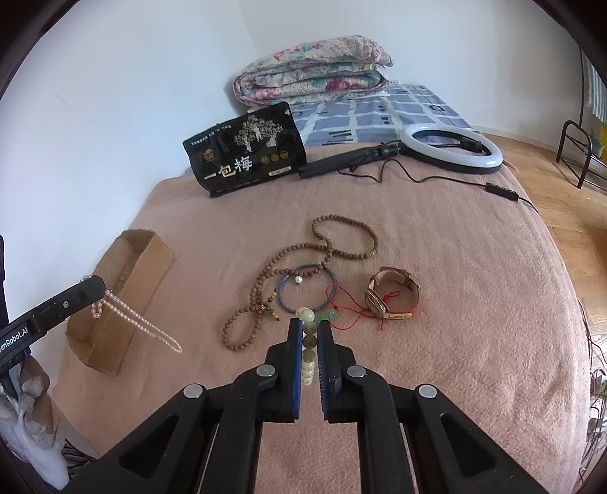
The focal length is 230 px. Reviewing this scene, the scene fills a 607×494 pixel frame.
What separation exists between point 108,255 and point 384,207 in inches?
21.55

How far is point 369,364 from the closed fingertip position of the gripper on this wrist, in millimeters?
112

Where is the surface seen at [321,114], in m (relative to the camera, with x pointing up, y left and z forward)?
(0.569, -0.061, 0.757)

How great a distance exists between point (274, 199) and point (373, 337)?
298 mm

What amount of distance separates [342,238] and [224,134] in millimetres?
317

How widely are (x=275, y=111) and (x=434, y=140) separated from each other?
1.233ft

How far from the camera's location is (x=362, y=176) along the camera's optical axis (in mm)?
391

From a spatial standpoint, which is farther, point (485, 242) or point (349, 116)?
point (349, 116)

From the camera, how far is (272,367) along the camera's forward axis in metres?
0.080

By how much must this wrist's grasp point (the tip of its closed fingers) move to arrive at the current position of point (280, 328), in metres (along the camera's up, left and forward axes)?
(-0.034, 0.028, 0.121)

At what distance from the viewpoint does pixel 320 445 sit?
16.4 cm

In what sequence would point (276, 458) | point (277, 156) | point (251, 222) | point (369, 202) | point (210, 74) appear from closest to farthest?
point (276, 458), point (369, 202), point (251, 222), point (277, 156), point (210, 74)

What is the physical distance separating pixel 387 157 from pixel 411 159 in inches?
2.04

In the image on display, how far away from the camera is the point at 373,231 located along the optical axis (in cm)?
30.2

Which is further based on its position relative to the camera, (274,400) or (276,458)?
(276,458)

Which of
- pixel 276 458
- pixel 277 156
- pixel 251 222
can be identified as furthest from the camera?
pixel 277 156

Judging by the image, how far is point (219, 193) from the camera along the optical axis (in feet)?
1.577

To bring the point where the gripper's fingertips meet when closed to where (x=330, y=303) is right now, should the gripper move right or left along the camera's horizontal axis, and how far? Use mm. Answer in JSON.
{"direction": "right", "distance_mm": 27}

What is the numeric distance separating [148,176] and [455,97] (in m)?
1.739

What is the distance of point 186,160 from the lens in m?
0.750

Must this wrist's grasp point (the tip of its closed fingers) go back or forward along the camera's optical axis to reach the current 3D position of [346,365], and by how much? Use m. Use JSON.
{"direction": "back", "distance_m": 0.045}

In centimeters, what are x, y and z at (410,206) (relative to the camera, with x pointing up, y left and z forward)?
(8.8, -16.1, 32.3)

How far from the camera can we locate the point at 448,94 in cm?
99.1

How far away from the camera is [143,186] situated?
23.12 inches

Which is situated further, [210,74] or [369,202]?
[210,74]

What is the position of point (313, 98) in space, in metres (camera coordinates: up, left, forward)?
(0.771, -0.040, 0.892)

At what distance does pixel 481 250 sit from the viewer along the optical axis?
242 millimetres
